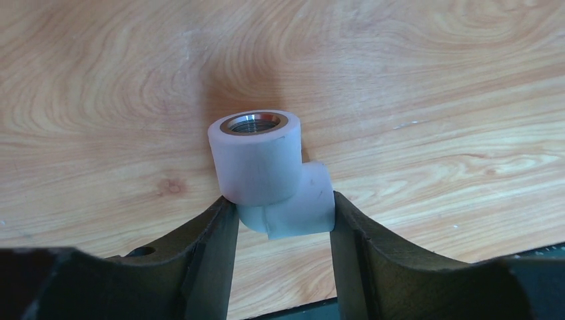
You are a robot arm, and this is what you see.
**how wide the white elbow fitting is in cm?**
Roughly 4.6cm.

